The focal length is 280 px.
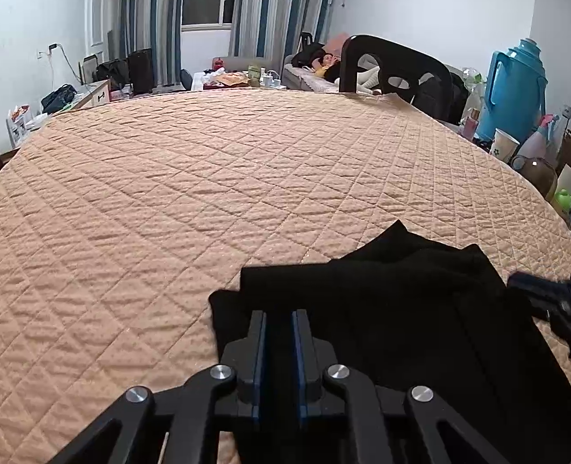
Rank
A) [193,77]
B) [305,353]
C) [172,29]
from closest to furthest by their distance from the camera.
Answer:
[305,353] → [193,77] → [172,29]

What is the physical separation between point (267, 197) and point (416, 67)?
68.4cm

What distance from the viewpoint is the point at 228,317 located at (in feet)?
0.451

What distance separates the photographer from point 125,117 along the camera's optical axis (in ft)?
1.213

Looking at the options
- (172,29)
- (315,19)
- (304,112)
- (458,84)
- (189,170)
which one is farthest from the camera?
(315,19)

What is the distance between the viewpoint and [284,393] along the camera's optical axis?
0.111 meters

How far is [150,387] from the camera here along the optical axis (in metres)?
0.111

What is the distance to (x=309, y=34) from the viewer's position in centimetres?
318.9

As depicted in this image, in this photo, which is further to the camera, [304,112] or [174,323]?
[304,112]

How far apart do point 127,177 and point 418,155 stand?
38.7 cm

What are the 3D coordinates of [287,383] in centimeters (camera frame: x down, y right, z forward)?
(7.0, 0.2, 11.4)

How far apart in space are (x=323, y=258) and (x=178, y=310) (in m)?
0.104

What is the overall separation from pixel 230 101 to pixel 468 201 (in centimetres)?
41.1

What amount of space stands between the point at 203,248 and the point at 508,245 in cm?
32.0

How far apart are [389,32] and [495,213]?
3125 millimetres

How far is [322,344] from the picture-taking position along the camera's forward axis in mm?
90

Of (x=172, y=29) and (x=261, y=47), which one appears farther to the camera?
(x=261, y=47)

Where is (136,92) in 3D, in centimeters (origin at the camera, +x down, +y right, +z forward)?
(-183.7, -190.5, 286.3)

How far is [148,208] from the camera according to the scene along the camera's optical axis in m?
0.210

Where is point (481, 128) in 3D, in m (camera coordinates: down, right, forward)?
(-0.276, 0.512, 0.548)

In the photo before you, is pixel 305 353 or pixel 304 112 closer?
pixel 305 353

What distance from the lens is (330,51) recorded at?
2.678 m

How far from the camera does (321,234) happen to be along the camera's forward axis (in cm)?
21.3
